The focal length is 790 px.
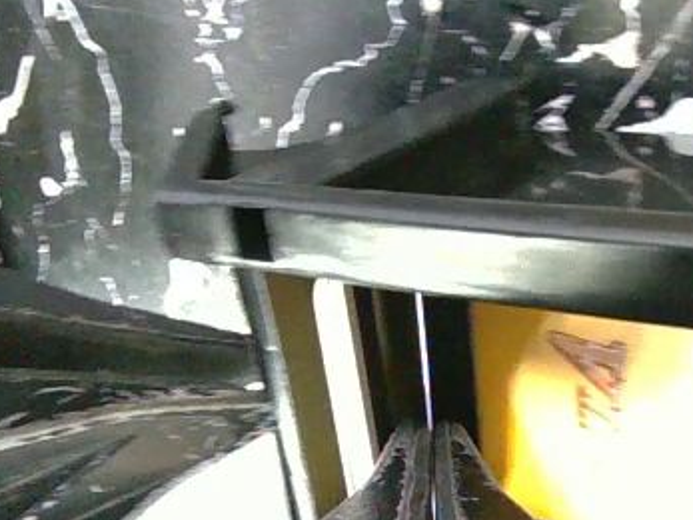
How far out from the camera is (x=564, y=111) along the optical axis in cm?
15.0

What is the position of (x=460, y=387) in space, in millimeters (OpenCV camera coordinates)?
(24, 27, 163)

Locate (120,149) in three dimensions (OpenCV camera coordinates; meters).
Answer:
(-0.062, -0.030, 0.229)

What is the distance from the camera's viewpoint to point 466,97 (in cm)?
13.9

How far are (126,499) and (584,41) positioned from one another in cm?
13.1

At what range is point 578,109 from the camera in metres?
0.149

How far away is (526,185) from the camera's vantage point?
0.113 m

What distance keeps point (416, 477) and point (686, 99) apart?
8.3 centimetres

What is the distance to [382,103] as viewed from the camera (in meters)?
0.174

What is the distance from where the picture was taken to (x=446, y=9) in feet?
0.516

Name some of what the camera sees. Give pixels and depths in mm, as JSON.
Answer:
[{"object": "tan card", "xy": [298, 393], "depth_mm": 143}, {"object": "yellow card", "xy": [616, 423], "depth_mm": 147}]

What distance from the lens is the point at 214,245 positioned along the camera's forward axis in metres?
0.099

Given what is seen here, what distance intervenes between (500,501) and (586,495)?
69mm

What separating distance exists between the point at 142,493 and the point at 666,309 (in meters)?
0.130

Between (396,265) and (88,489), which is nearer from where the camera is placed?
(396,265)

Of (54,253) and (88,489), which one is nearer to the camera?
(88,489)

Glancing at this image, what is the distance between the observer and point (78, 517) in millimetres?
166

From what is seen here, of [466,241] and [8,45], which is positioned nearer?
[466,241]
